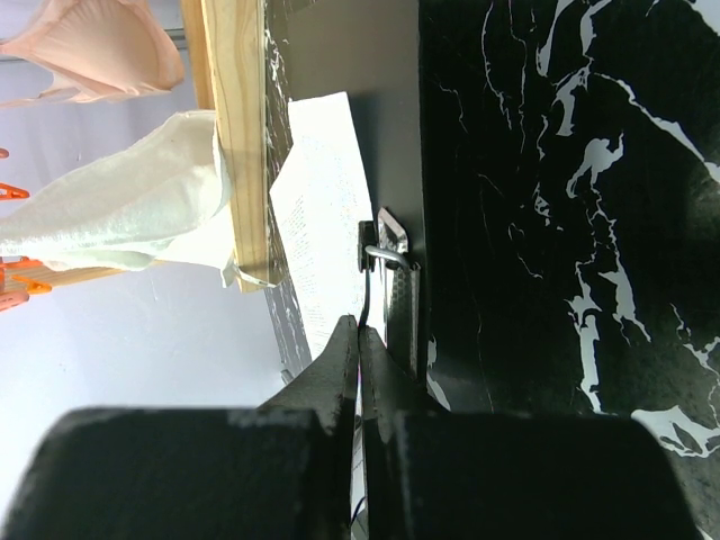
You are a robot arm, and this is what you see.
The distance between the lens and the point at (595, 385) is 14.2 centimeters.
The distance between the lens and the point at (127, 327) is 88.1 centimeters.
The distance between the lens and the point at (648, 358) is 12.1 centimeters.
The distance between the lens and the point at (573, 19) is 11.7 centimeters.
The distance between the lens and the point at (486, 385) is 20.4 centimeters.
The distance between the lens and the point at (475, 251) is 18.5 centimeters.
